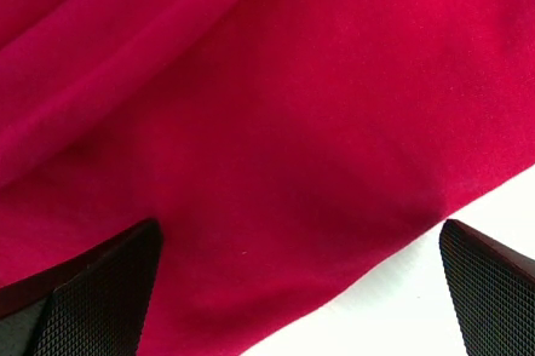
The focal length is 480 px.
Tell the distance of the fingers tips to the red cloth at <285, 87>. [mm] Return JSON. -> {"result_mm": 46}
